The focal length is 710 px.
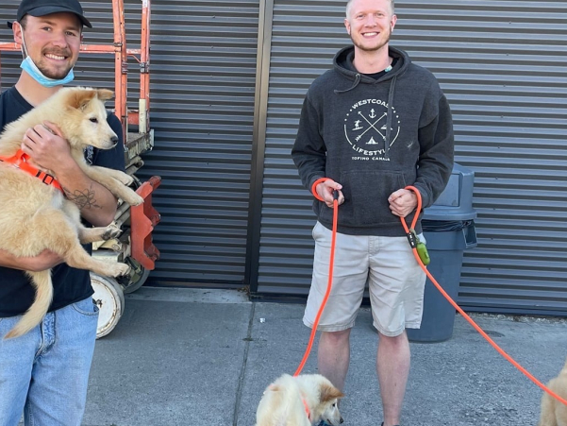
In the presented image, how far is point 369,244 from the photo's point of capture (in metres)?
3.47

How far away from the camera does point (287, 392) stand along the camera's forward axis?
9.69 ft

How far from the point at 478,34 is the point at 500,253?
1813 millimetres

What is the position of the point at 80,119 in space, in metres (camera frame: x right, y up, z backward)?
(-0.65, 0.30, -2.25)

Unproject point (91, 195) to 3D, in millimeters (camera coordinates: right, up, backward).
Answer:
(-610, 54, -2212)

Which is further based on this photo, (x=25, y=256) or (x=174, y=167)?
(x=174, y=167)

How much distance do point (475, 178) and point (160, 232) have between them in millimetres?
2693

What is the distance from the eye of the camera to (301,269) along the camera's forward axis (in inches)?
241

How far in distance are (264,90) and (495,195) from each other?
2.10 meters

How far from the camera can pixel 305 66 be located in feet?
19.5

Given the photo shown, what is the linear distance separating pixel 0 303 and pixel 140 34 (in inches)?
175

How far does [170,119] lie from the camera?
240 inches

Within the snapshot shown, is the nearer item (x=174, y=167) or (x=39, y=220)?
(x=39, y=220)

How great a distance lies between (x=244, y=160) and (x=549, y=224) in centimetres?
257

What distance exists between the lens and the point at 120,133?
8.00 ft

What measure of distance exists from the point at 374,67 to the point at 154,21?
3.10m

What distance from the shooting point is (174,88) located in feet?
19.9

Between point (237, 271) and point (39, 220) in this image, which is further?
point (237, 271)

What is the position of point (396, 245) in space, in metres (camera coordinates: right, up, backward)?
(0.53, -0.15, -3.46)

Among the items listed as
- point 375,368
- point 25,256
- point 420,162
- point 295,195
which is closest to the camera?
point 25,256

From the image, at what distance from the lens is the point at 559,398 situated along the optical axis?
10.9 feet

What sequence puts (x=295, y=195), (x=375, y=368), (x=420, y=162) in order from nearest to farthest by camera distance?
(x=420, y=162), (x=375, y=368), (x=295, y=195)

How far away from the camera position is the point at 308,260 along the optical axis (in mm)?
6119
